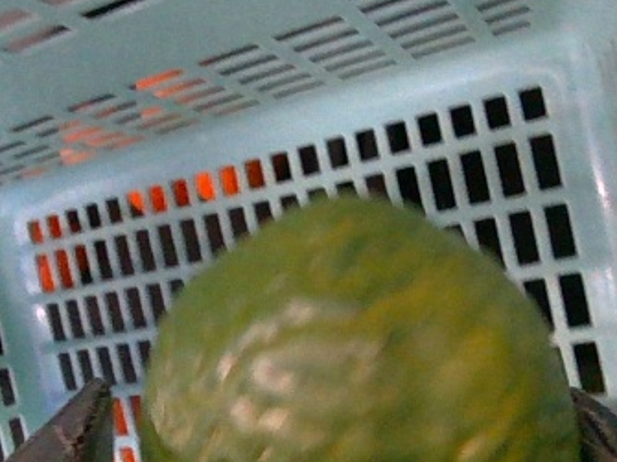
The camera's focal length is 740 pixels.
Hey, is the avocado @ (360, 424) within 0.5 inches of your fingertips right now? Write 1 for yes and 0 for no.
0
